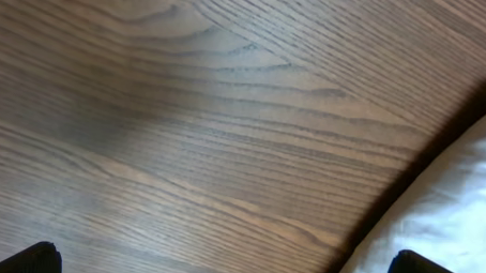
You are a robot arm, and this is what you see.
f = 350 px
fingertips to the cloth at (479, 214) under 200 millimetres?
nope

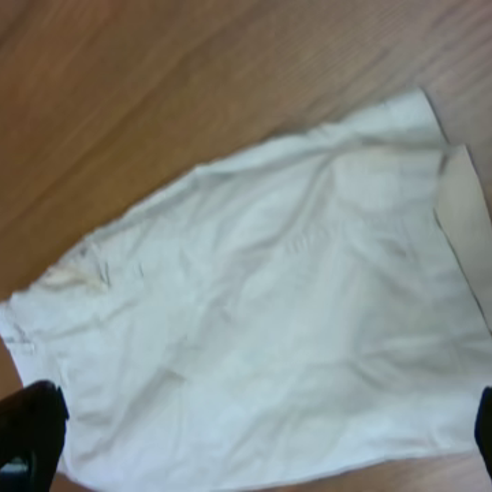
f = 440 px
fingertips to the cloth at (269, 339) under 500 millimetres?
yep

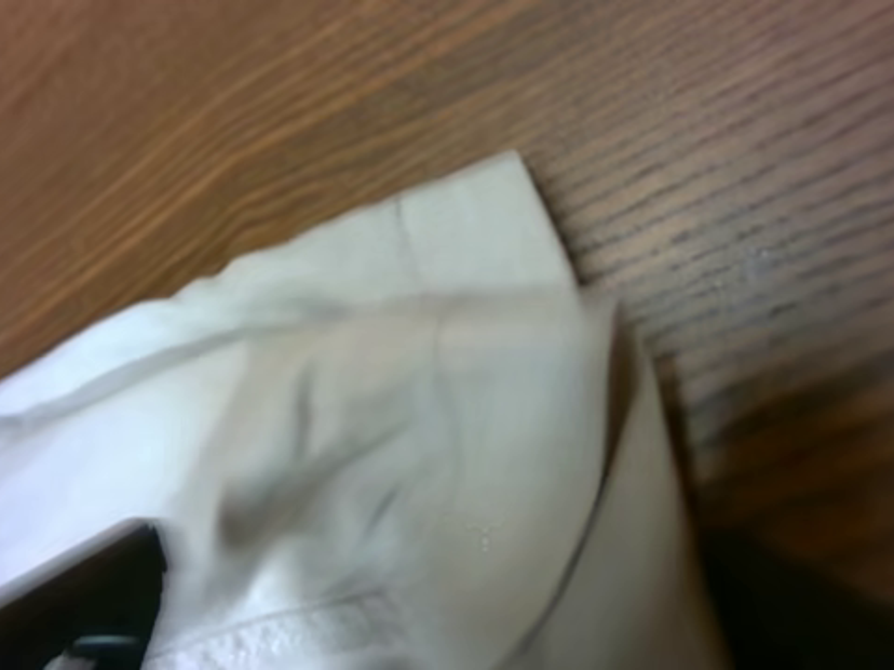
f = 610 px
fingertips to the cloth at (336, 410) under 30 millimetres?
nope

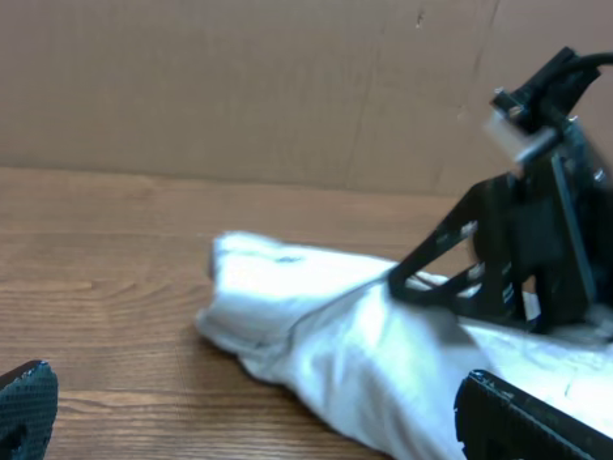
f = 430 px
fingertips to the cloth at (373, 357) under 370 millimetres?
yep

